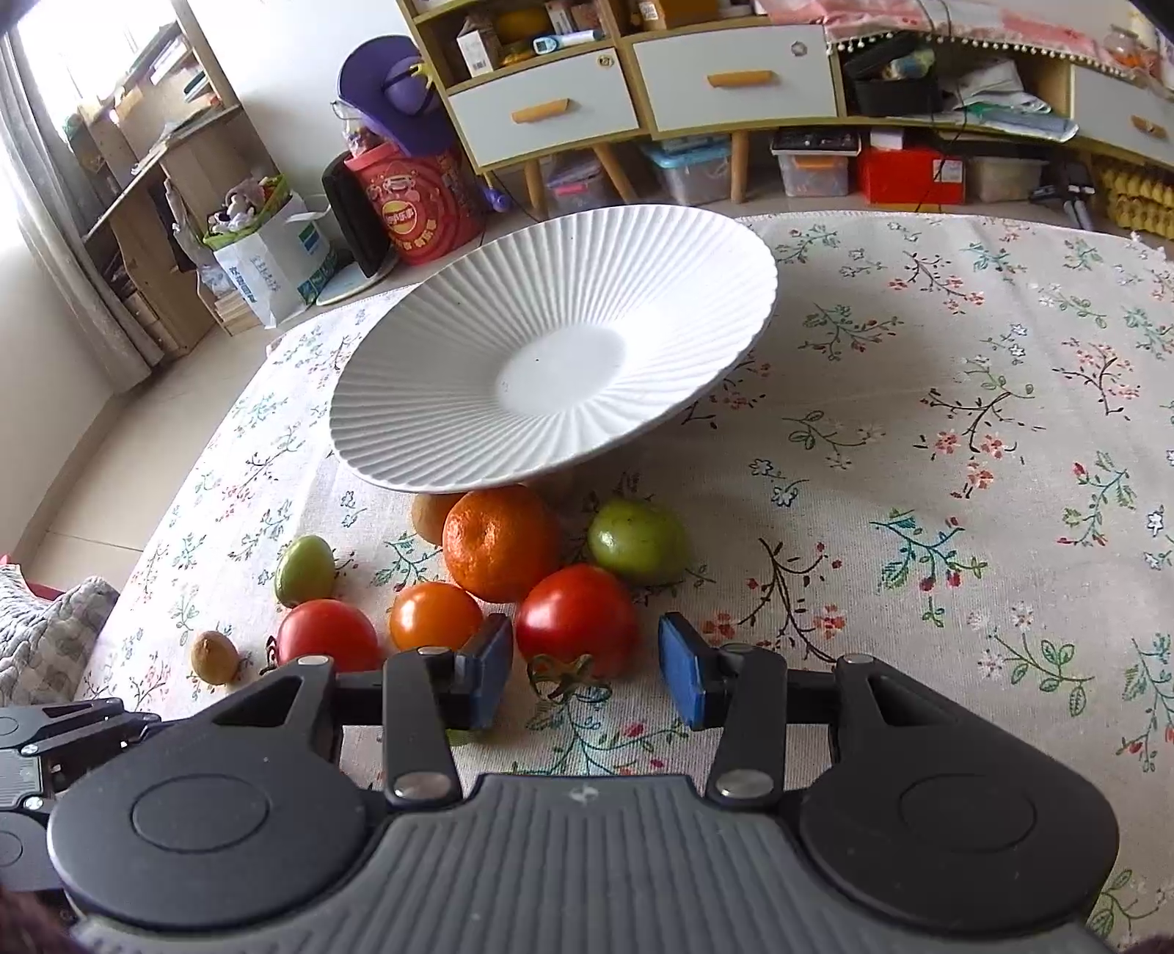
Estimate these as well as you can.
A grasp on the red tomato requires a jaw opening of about 3.5 centimeters.
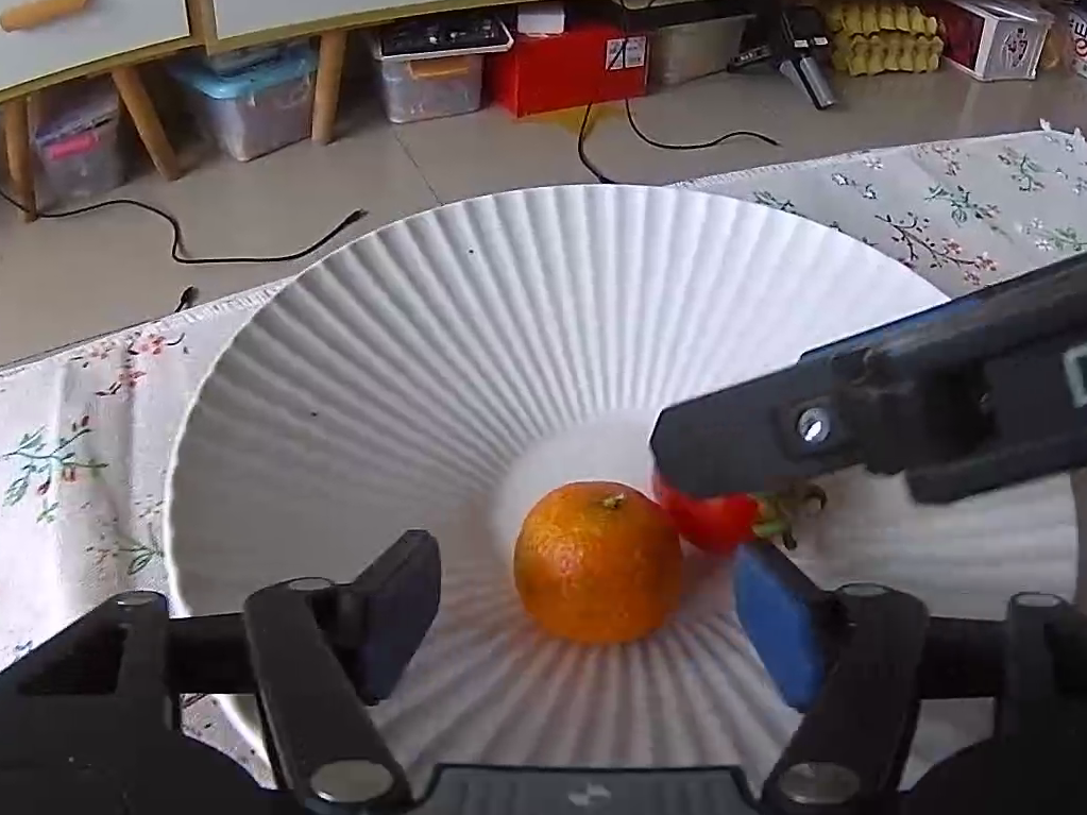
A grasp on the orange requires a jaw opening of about 3.5 centimeters.
